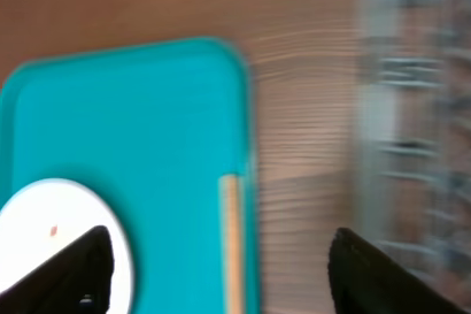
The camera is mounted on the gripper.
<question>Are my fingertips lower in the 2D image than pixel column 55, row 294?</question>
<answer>No.</answer>
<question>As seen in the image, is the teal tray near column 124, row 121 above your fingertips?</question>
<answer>Yes.</answer>
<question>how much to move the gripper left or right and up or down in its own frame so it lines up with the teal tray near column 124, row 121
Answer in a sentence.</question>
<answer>The in-plane displacement from the gripper axis to the teal tray near column 124, row 121 amounts to 10.1 centimeters to the left and 10.1 centimeters down.</answer>
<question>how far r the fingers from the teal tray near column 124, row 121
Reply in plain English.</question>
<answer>Straight-line range from the fingertips to the teal tray: 31.2 centimeters.</answer>
